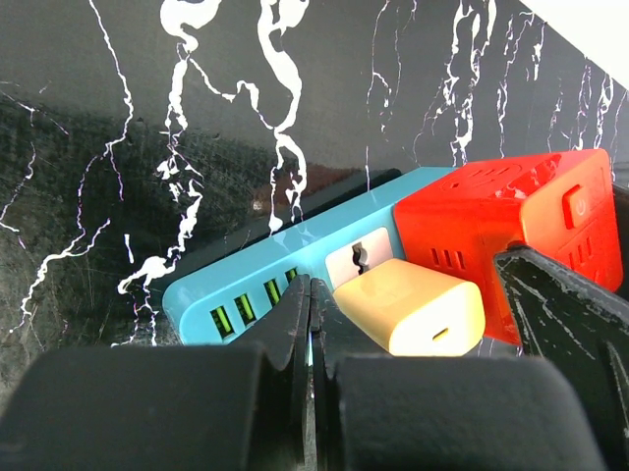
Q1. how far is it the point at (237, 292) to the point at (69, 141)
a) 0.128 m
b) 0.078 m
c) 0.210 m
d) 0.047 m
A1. b

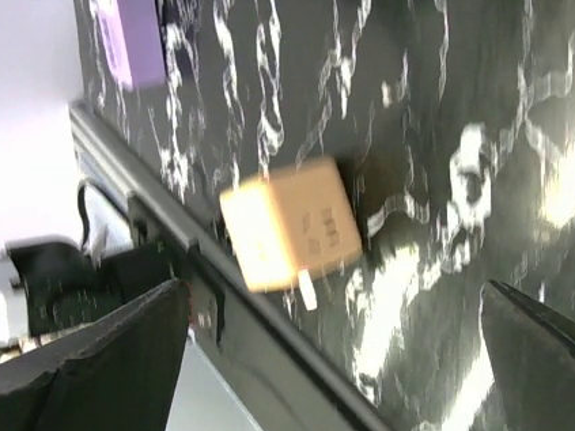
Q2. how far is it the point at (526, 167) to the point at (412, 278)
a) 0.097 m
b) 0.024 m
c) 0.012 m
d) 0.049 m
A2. a

